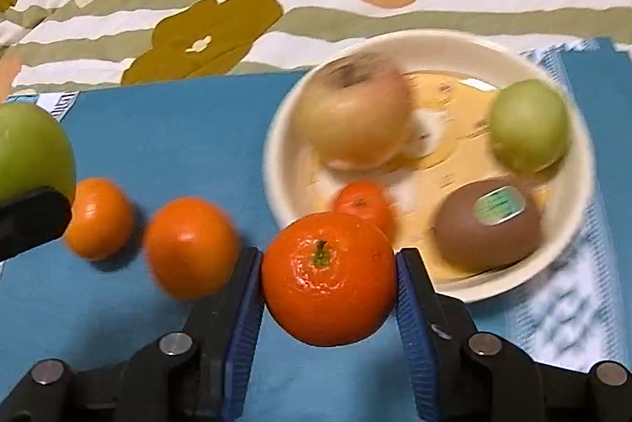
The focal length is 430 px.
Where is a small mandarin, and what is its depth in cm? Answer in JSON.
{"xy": [364, 204], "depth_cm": 23.4}
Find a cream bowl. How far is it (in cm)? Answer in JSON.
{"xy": [279, 194], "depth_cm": 24.8}
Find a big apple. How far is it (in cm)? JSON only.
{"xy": [356, 111], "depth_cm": 23.7}
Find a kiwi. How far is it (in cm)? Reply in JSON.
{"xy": [486, 228], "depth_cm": 20.9}
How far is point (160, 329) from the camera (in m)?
0.24
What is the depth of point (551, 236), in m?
0.21
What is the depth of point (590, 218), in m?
0.24
